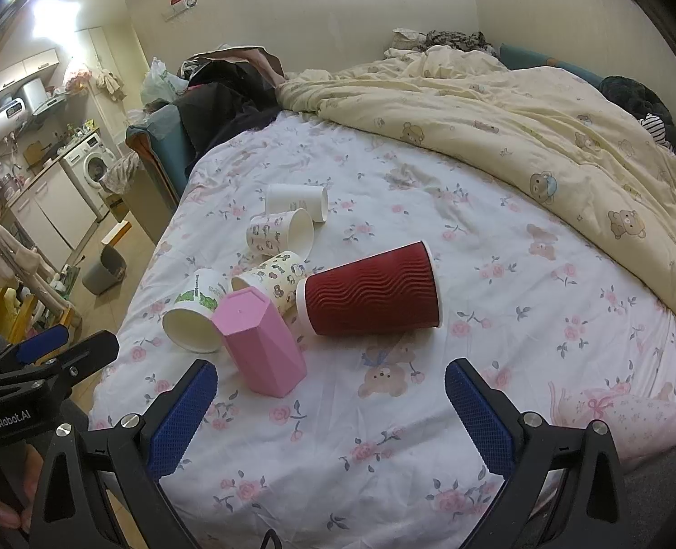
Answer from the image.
camera range to the surface at (194, 166) (centimeters) = 61.9
depth at the surface at (531, 354) (centimeters) = 21.7
estimated depth of the surface at (150, 333) (centimeters) = 30.0
real distance the surface at (531, 354) to the surface at (370, 120) (centimeters) = 58.3
the surface at (370, 120) depth (from camera) (centimeters) = 58.2
the surface at (299, 77) depth (centimeters) = 95.0
the surface at (380, 386) distance to camera (centimeters) = 23.8
